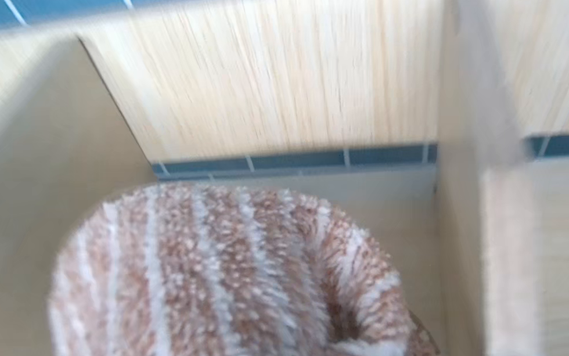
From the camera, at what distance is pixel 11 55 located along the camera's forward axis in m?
0.216

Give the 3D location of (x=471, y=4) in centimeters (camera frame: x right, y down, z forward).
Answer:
(6.8, -5.8, 14.8)

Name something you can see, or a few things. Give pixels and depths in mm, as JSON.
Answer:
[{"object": "dividers", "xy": [475, 168], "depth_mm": 105}]

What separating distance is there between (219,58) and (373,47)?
75mm

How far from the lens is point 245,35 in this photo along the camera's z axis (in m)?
0.193

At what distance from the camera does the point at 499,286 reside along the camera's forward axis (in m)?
0.089

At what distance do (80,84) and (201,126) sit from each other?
64 mm

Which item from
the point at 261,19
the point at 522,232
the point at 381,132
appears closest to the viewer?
the point at 522,232

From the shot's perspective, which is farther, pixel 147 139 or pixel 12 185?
pixel 147 139

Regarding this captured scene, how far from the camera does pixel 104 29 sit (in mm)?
203

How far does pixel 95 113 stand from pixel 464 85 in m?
0.179

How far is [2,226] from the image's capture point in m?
0.153

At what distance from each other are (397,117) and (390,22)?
0.050m

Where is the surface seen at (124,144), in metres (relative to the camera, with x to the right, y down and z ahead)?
(-0.094, -0.017, 0.234)

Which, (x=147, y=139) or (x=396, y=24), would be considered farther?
(x=147, y=139)

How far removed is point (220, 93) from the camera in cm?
21.7

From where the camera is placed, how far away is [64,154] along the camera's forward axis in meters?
0.187

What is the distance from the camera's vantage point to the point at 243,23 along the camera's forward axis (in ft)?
0.623
